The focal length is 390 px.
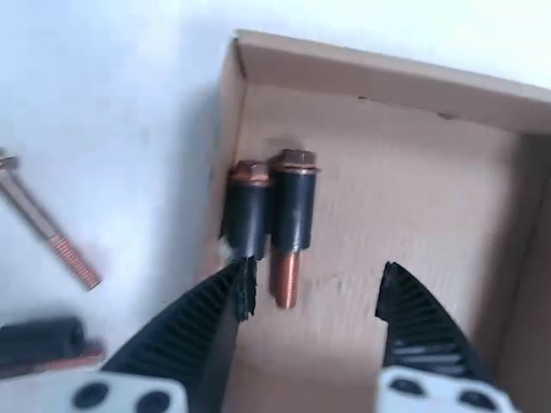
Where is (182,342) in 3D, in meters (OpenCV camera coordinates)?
(-0.023, 0.031, 0.090)

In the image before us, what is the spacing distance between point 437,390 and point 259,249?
105 millimetres

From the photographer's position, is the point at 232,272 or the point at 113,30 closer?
the point at 232,272

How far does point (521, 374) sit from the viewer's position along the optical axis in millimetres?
171

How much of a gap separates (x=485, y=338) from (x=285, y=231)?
113 mm

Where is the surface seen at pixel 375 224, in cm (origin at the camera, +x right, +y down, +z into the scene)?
(4.2, 0.8, 17.9)

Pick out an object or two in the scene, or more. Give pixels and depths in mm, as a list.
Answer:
- cardboard box [387,77]: 140 mm

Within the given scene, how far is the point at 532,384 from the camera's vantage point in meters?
0.164

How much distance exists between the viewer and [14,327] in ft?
0.573

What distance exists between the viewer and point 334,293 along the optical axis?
183mm

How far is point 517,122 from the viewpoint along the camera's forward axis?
0.165 metres

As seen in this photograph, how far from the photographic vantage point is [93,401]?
7.1 cm

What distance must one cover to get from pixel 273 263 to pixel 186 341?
3.61 inches

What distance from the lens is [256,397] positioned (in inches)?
7.46

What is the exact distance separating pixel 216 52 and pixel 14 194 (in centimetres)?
10.4

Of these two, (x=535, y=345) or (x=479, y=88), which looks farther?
(x=535, y=345)

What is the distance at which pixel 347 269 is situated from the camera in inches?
7.15
